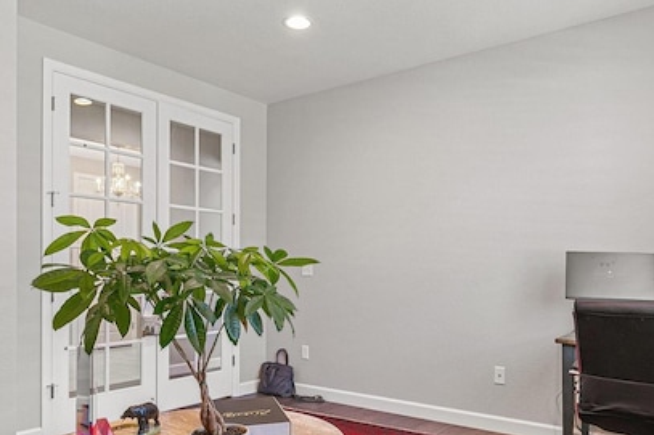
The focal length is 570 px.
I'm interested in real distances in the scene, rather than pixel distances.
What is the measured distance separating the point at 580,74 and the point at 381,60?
1366 mm

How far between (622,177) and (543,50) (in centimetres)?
97

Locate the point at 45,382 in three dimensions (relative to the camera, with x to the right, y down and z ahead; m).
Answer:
(-1.68, 1.00, 3.51)

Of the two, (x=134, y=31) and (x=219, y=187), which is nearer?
(x=134, y=31)

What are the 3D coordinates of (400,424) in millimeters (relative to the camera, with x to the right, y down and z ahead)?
(510, 1421, 3805)

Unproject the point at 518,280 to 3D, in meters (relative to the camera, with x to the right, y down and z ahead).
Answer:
(1.24, 0.41, 3.58)

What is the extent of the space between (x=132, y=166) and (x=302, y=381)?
2.17 m

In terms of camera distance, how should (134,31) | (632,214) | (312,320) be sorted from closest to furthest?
(632,214) → (134,31) → (312,320)

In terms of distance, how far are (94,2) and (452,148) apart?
2382mm

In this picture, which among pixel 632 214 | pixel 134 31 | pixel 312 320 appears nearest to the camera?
pixel 632 214

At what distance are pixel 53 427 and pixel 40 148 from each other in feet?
5.55

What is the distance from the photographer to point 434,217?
404 cm

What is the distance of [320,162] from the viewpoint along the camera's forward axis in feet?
15.7

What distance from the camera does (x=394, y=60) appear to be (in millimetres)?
4071

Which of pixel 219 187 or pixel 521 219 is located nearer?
pixel 521 219

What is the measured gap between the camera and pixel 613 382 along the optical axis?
7.35ft

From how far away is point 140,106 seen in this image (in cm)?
423

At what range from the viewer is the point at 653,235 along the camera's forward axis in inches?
121

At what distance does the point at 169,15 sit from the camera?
11.4ft

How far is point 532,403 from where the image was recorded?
3.43 metres

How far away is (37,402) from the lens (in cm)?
347

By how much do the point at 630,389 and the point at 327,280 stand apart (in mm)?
2761

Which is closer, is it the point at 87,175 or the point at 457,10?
the point at 457,10
